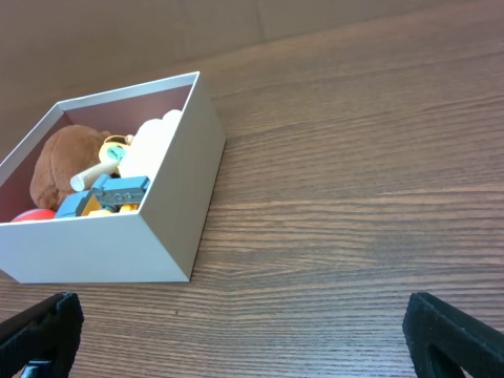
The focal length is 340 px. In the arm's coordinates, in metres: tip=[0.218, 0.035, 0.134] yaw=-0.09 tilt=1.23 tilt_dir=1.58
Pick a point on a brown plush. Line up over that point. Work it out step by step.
Brown plush: at (69, 153)
Where the gripper would land: below the picture
Offset right in the picture ≈ -0.199 m
Offset up in the picture ≈ 0.221 m
Picture right, in the arm's axes = (cos(yaw), sin(yaw)) = (cos(-0.09), sin(-0.09)) = (0.996, -0.090)
Picture up, in the arm's axes = (-sin(yaw), cos(yaw)) = (0.090, 0.996)
Move = offset right · picture right + offset up · picture up = -0.199 · (0.996, -0.090) + 0.221 · (0.090, 0.996) = (-0.178, 0.238) m
Goal = tip + move = (0.218, 0.035) + (-0.178, 0.238) = (0.040, 0.273) m
Length of the move = √((-0.178)² + 0.238²) = 0.297 m
Already lined up (within 0.02 m)? 0.297 ≥ 0.02, so no
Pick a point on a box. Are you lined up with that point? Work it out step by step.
Box: at (134, 247)
Where the gripper would land: below the picture
Offset right in the picture ≈ -0.107 m
Offset up in the picture ≈ 0.105 m
Picture right, in the arm's axes = (cos(yaw), sin(yaw)) = (cos(-0.09), sin(-0.09)) = (0.996, -0.090)
Picture up, in the arm's axes = (-sin(yaw), cos(yaw)) = (0.090, 0.996)
Move = offset right · picture right + offset up · picture up = -0.107 · (0.996, -0.090) + 0.105 · (0.090, 0.996) = (-0.097, 0.114) m
Goal = tip + move = (0.218, 0.035) + (-0.097, 0.114) = (0.121, 0.149) m
Length of the move = √((-0.097)² + 0.114²) = 0.150 m
Lined up (within 0.02 m)? 0.150 ≥ 0.02, so no
